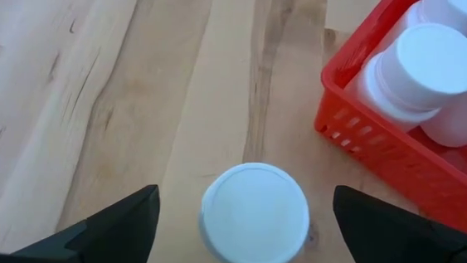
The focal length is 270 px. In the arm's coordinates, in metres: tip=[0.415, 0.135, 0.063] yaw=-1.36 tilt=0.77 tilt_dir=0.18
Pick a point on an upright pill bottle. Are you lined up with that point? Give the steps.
Upright pill bottle: pixel (255, 216)
Spot straight below the gripper: (248, 197)
Gap right in the image ≈ 0.000 m
Gap up in the image ≈ -0.011 m
Image right, in the arm's axes = (cos(yaw), sin(yaw)) = (cos(-1.36), sin(-1.36)) = (0.209, -0.978)
Image up, in the arm's axes = (-sin(yaw), cos(yaw)) = (0.978, 0.209)
Move = gap right · image right + gap up · image up = 0.000 · (0.209, -0.978) + (-0.011) · (0.978, 0.209) = (-0.011, -0.002) m
New position = tip + move = (0.415, 0.135) + (-0.011, -0.002) = (0.404, 0.133) m
Length of the move = √((-0.011)² + (-0.002)²) = 0.011 m
Lined up (within 0.02 m)? 0.011 < 0.02, so yes
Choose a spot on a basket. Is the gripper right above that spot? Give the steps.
Basket: pixel (387, 148)
Spot straight below the gripper: (248, 197)
Gap right in the image ≈ 0.070 m
Gap up in the image ≈ 0.027 m
Image right, in the arm's axes = (cos(yaw), sin(yaw)) = (cos(-1.36), sin(-1.36)) = (0.209, -0.978)
Image up, in the arm's axes = (-sin(yaw), cos(yaw)) = (0.978, 0.209)
Move = gap right · image right + gap up · image up = 0.070 · (0.209, -0.978) + 0.027 · (0.978, 0.209) = (0.041, -0.063) m
New position = tip + move = (0.415, 0.135) + (0.041, -0.063) = (0.456, 0.072) m
Length of the move = √(0.041² + (-0.063)²) = 0.075 m
Lined up (within 0.02 m)? 0.075 ≥ 0.02, so no
